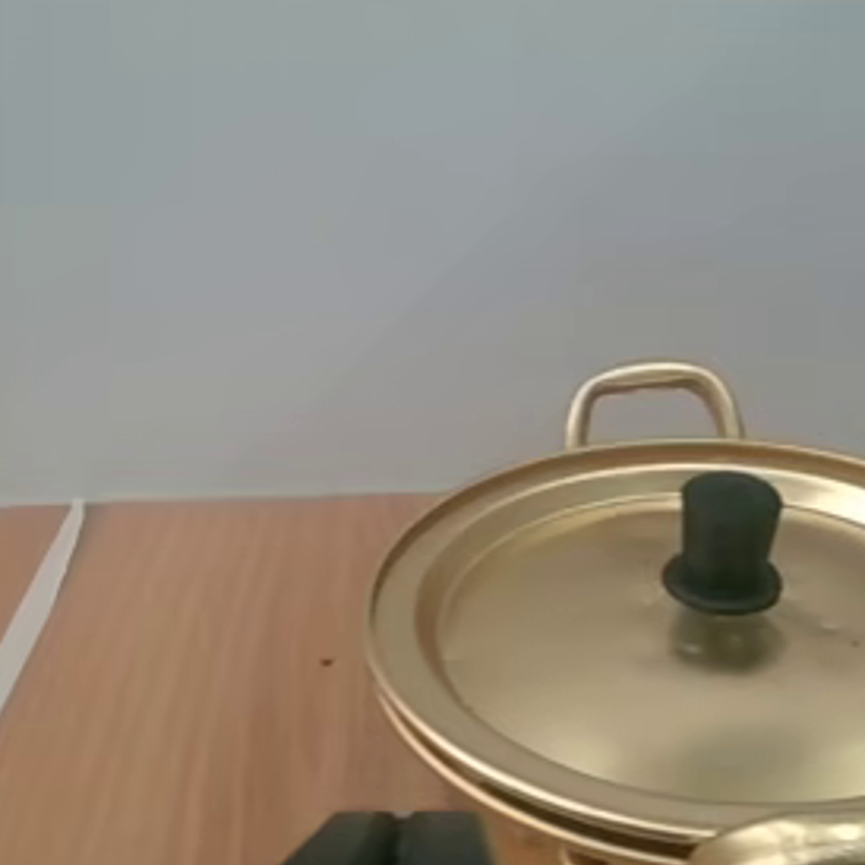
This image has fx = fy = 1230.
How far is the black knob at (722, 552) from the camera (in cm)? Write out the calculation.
True size ≈ 3.2 cm
Endpoints: (722, 471), (722, 614)
Size in the image = 614 − 471 = 143 px
Depth = focal length × true size ÷ size in the image = 1230 × 3.2 ÷ 143 = 27.5 cm
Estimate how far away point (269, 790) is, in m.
0.34
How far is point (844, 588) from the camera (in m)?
0.29
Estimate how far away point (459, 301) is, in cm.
46.1
